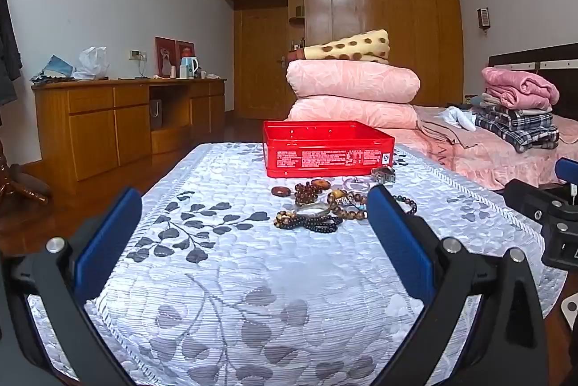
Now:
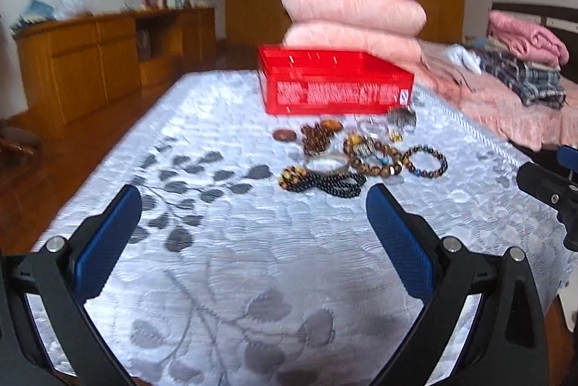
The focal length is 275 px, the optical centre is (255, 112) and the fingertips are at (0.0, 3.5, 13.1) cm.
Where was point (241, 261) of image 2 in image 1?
[242, 269]
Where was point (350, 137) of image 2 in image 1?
[333, 192]
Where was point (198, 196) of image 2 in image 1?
[211, 230]
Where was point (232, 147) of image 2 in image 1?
[238, 199]
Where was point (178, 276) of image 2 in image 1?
[195, 277]
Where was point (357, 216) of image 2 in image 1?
[332, 244]
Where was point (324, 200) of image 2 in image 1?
[307, 235]
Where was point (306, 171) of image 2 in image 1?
[295, 214]
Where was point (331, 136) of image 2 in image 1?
[320, 192]
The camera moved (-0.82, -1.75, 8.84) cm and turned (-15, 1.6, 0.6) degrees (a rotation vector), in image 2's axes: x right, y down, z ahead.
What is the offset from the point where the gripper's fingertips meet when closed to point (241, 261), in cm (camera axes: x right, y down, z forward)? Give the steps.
Match in image 1: (242, 269)
Lens distortion: too large to triangulate
Depth by eye ≈ 16.5 cm
Right of the camera ≈ -0.9 cm
Down from the camera ≈ 10.0 cm
Offset = (right, down, depth) - fingertips = (-0.9, 10.0, 16.5) - (0.0, 3.5, 13.1) = (-0.9, 6.5, 3.4) cm
If I closed now, would that point be between the fingertips? no
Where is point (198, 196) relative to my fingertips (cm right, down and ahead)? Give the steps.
Match in image 1: (211, 230)
Lens distortion: too large to triangulate
Depth by eye ≈ 23.1 cm
Right of the camera ≈ -5.0 cm
Down from the camera ≈ 7.5 cm
Offset = (right, down, depth) - fingertips = (-5.0, 7.5, 23.1) - (0.0, 3.5, 13.1) = (-5.0, 4.0, 10.0) cm
If I closed now, would that point be between the fingertips? no
